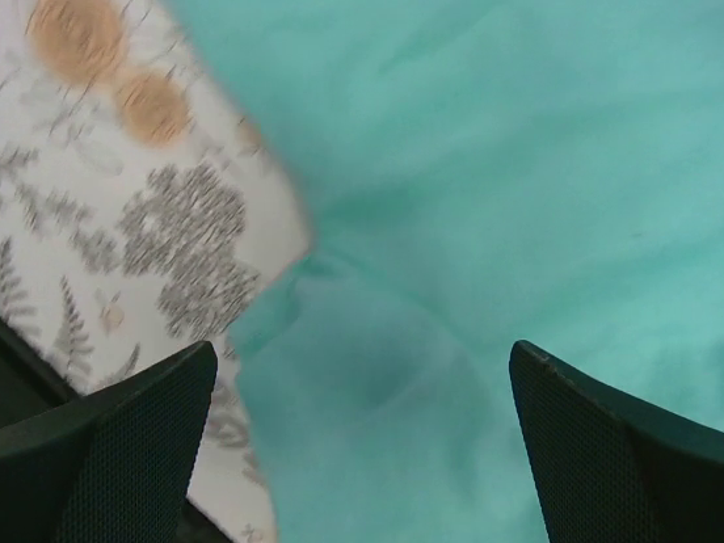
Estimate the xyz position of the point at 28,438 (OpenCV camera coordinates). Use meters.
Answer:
(-0.051, 0.026, 0.078)

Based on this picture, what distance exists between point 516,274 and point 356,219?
0.069 metres

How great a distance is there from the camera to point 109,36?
20.6cm

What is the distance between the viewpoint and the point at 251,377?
0.224m

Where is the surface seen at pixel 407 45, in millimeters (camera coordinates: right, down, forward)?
(17, -86, 198)

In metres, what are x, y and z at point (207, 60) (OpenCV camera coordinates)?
(-0.061, -0.083, 0.205)

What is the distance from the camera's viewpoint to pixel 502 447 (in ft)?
0.724

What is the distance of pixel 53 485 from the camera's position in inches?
2.84

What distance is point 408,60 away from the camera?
0.653ft

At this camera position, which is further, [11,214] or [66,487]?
[11,214]

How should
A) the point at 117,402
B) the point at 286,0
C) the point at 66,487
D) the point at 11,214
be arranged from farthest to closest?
the point at 11,214, the point at 286,0, the point at 117,402, the point at 66,487

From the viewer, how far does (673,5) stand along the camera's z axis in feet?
0.620

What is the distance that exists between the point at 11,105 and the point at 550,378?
231 millimetres

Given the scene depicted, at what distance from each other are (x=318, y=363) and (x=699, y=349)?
158 mm

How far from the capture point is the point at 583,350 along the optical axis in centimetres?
21.2

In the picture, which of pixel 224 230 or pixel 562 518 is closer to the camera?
pixel 562 518

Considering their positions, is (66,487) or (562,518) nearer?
(66,487)

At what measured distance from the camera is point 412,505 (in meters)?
0.228

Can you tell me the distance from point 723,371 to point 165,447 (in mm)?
215

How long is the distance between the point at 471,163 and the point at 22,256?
0.195 meters

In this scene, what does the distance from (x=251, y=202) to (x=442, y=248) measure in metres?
0.080

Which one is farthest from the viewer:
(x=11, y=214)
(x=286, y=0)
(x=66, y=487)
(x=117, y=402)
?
(x=11, y=214)

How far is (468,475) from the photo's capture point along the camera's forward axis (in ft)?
0.734
